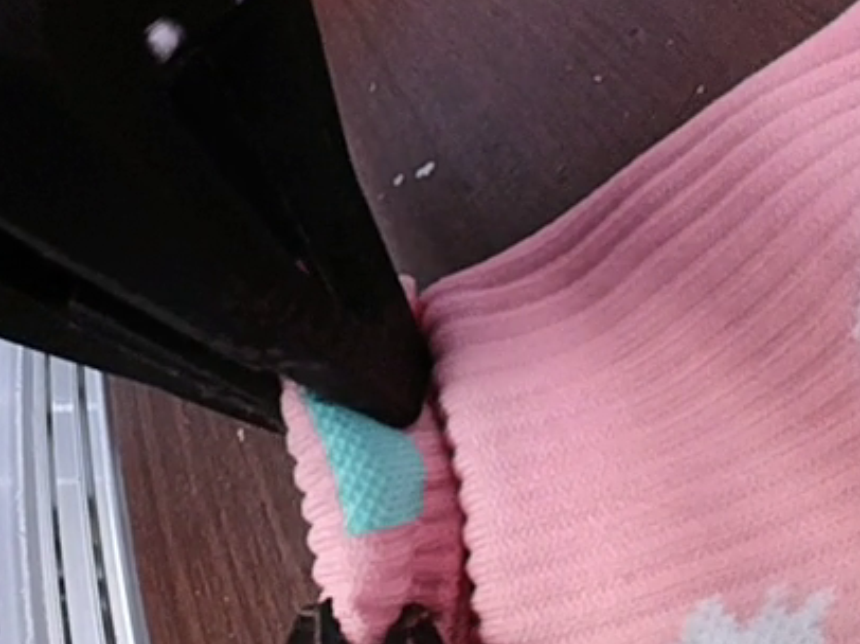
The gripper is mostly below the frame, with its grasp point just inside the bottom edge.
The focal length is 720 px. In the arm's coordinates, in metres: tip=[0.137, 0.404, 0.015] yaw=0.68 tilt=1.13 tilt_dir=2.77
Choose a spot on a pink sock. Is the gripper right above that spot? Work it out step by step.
Pink sock: pixel (721, 422)
Where the gripper would land: (426, 630)
Gap right in the picture ≈ 0.052 m
Gap up in the picture ≈ 0.021 m
Picture right, in the arm's axes = (cos(yaw), sin(yaw)) = (cos(0.68), sin(0.68)) = (0.778, 0.629)
Picture up, in the arm's axes = (-sin(yaw), cos(yaw)) = (-0.629, 0.778)
Move = gap right × picture right + gap up × picture up = 0.052 × (0.778, 0.629) + 0.021 × (-0.629, 0.778) = (0.027, 0.049) m
Target = tip + move = (0.137, 0.404) + (0.027, 0.049) = (0.164, 0.453) m
Distance to move = √(0.027² + 0.049²) = 0.056 m
Lined up (within 0.02 m)? 0.056 ≥ 0.02, so no
